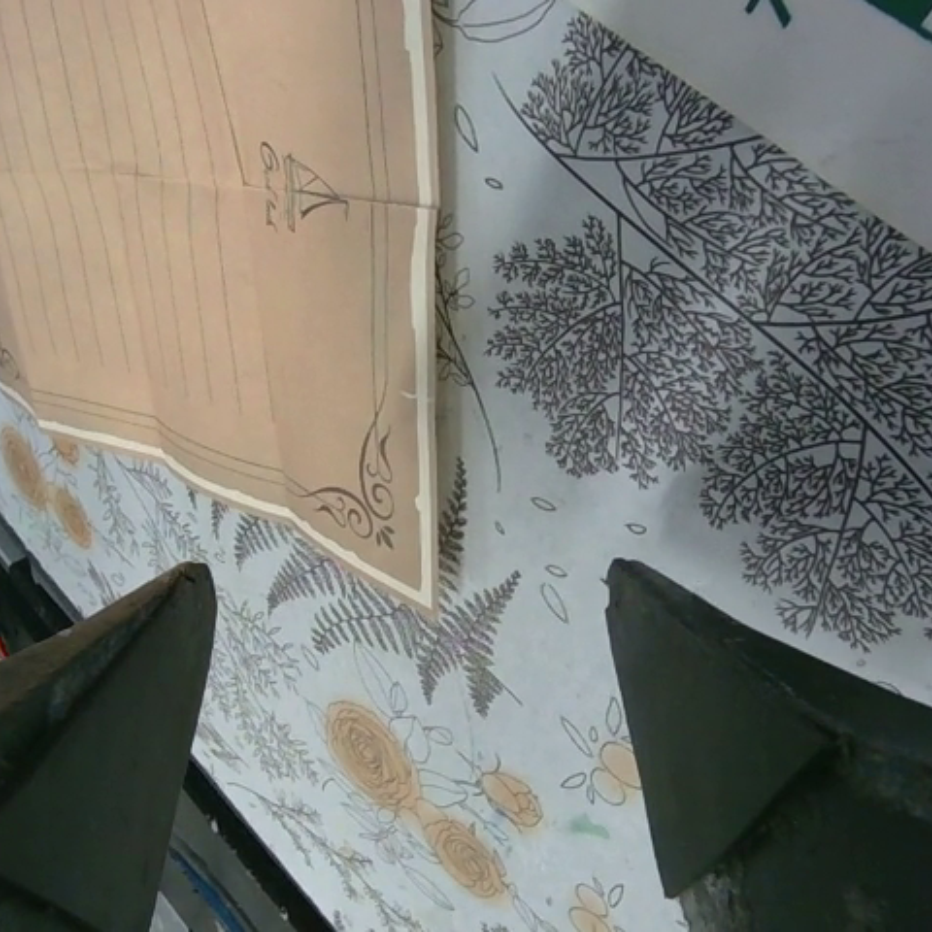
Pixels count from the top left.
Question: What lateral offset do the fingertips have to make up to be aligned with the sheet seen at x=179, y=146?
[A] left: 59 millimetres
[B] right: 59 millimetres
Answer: [A]

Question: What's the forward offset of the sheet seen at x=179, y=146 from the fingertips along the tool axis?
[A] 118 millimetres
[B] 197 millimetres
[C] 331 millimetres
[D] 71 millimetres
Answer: [A]

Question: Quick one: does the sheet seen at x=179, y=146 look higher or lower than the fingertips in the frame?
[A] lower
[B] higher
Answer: [B]

